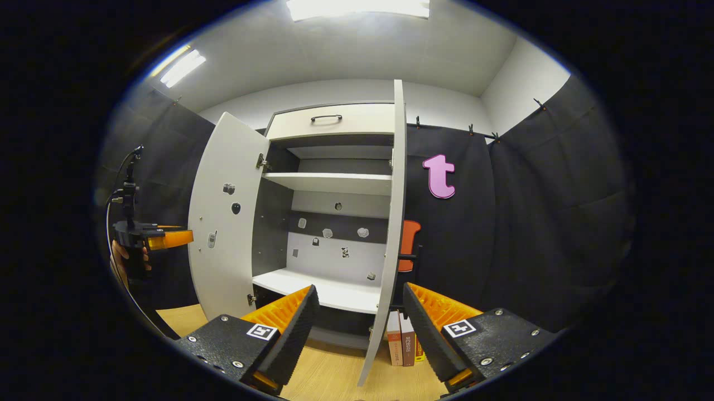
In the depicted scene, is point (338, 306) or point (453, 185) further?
point (453, 185)

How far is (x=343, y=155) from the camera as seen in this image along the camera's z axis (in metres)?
0.765

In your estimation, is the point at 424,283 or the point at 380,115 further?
the point at 424,283

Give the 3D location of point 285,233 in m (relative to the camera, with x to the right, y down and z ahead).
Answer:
(-0.340, 0.152, 0.781)

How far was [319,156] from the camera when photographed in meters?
0.804

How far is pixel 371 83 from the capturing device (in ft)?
6.052

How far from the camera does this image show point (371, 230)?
2.460 ft

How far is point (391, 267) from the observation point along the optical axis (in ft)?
0.679

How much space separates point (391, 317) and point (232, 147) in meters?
0.799

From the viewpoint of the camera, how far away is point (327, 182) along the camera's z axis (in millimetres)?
595

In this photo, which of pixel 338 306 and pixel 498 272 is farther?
pixel 498 272

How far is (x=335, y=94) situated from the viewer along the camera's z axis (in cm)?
183.9

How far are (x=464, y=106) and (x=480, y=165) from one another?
1522 millimetres

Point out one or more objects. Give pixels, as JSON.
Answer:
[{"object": "dark knob", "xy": [409, 257]}, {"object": "wooden floor", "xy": [329, 379]}]

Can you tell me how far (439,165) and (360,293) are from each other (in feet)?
2.832

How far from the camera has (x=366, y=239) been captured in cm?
74.6

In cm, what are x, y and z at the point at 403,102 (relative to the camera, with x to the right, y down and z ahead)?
(7.6, -19.9, 25.3)

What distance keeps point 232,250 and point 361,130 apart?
2.005 ft
